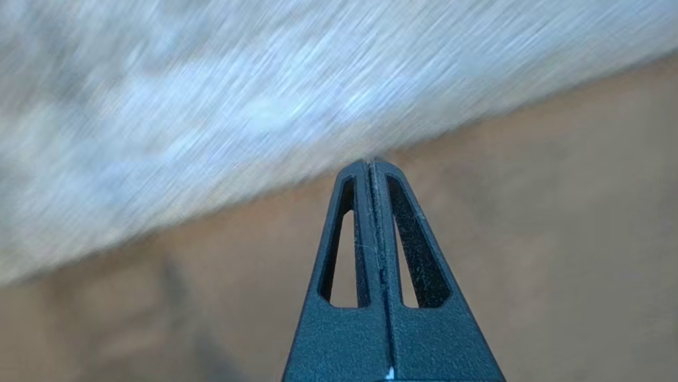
(1) How far from the camera would you say point 269,243 is? Tell me briefly.
Solution: Somewhere near 332 mm.
(2) camera to point 469,181 distance pls
Tell me briefly.
Solution: Estimated at 311 mm.
(3) Point 585,46 and point 112,240: distance? Tell me briefly.
Solution: Roughly 367 mm in a straight line.
(4) Please tell me the depth of point 585,46 as seen from the camera. Tell me briefly.
Solution: 277 mm.
(5) camera to point 655,249 distance pls
Tell me briefly.
Solution: Roughly 320 mm from the viewpoint.
(6) In this picture, how far from the camera is point 112,240? Tell me briefly.
Solution: 329 mm, roughly.
(7) Please report the distance between the lens and point 40,55. Tell me briefly.
Solution: Point 40,55 sits about 287 mm away.
